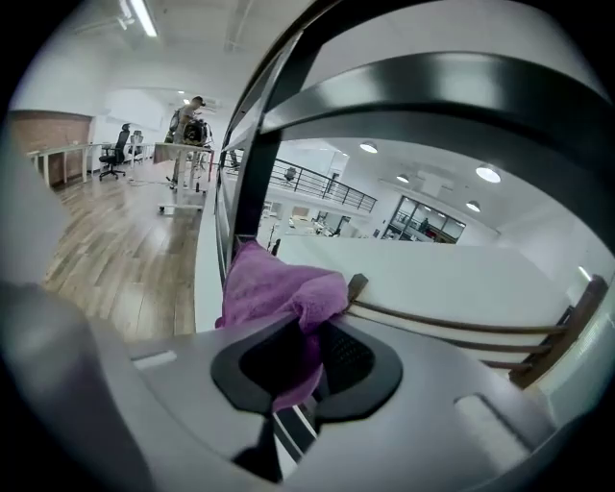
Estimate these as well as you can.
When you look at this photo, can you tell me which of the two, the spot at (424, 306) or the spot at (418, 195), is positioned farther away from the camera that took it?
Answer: spot at (418, 195)
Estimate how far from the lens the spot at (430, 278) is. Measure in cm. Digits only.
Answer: 107
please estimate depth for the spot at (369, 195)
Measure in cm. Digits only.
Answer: 693
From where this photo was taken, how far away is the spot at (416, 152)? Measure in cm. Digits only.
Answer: 394
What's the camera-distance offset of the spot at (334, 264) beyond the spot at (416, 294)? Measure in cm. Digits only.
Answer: 85
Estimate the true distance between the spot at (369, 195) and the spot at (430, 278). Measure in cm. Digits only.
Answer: 674
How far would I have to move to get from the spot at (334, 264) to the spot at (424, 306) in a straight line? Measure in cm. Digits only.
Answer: 120
